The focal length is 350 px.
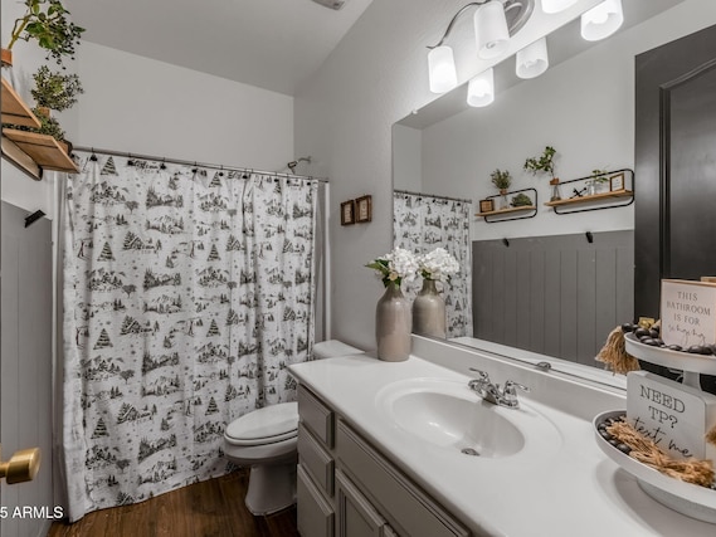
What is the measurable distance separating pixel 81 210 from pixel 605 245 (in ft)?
7.41

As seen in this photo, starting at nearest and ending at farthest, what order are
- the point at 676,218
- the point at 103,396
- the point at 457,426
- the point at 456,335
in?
1. the point at 676,218
2. the point at 457,426
3. the point at 456,335
4. the point at 103,396

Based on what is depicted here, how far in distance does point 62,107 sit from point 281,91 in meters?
1.69

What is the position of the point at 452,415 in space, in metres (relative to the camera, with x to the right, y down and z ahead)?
(0.32, 0.49, 1.14)

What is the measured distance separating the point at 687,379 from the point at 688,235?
1.14 feet

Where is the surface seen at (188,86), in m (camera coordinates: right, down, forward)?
(-1.22, -1.31, 2.56)

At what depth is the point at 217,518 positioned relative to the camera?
69.4 inches

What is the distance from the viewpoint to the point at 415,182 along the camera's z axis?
161 cm

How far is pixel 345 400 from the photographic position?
1.11 metres

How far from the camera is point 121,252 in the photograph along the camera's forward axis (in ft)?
6.18

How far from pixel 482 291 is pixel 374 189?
0.86 m

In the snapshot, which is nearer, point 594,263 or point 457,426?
point 594,263

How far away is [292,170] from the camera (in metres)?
2.84

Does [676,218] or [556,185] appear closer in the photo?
[676,218]

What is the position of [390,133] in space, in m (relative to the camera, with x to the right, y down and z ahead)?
(0.17, -0.67, 1.73)

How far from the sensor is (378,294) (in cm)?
186

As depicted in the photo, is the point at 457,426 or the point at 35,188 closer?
the point at 457,426

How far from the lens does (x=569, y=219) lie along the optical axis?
101cm

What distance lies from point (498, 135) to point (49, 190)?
208 cm

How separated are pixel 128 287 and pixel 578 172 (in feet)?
6.93

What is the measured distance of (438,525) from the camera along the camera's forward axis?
692mm

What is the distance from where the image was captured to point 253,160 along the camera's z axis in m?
2.78

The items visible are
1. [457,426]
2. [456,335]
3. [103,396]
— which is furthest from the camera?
[103,396]
